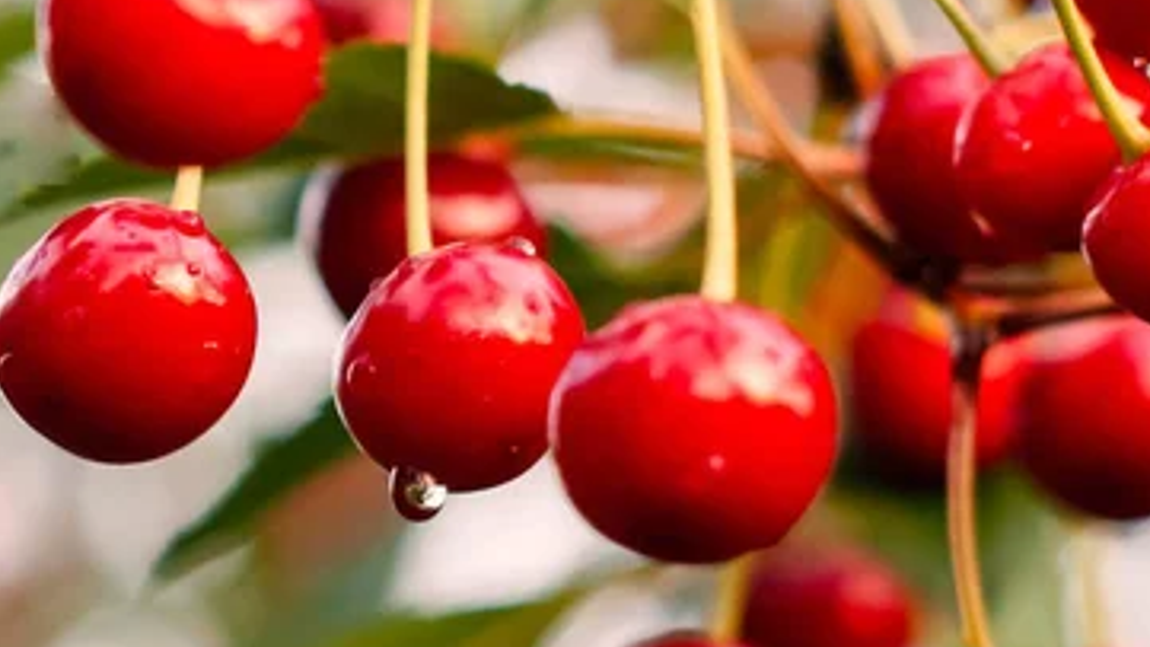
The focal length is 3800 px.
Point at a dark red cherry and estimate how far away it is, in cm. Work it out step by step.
Location: (692, 428)
Opposite edges: (552, 438), (836, 422)
Size in the image = sqrt((836 - 552)**2 + (438 - 422)**2) = 284 px
Real size ~ 1.9 cm
Depth = focal length * real size / size in the image = 3800 * 1.9 / 284 = 25.4 cm
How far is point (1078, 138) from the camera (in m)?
0.29
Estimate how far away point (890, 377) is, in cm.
41.2
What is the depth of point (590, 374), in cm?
26.2
